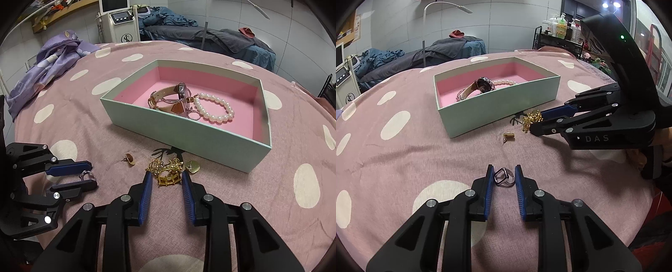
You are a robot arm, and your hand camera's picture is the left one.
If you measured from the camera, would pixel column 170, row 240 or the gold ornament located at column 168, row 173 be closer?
pixel column 170, row 240
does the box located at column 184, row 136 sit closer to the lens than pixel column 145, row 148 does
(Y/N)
Y
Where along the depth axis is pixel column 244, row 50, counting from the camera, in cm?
52.9 cm
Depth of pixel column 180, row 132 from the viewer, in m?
0.121 m
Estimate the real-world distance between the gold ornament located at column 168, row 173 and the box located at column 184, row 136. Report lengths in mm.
41 mm
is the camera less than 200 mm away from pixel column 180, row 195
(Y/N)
Y
